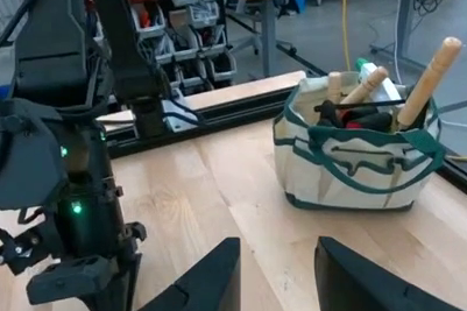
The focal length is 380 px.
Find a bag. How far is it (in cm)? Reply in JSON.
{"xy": [360, 169], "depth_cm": 42.2}
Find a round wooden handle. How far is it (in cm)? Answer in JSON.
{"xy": [448, 51], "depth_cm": 32.8}
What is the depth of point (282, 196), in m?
0.534
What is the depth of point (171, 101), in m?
0.715
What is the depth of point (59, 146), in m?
0.271
